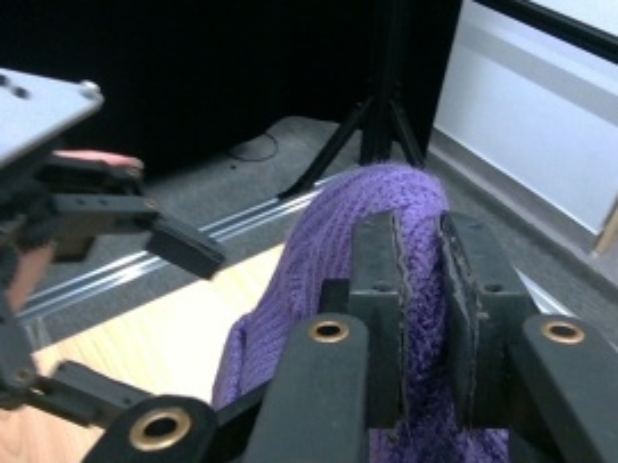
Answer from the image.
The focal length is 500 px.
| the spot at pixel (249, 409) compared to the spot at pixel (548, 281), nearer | the spot at pixel (249, 409) |
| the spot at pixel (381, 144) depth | 1.62 metres |
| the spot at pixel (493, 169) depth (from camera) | 1.65 metres |
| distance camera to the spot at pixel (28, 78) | 0.19 metres |
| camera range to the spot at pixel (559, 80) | 1.32 metres |
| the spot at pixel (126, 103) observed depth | 1.52 metres |
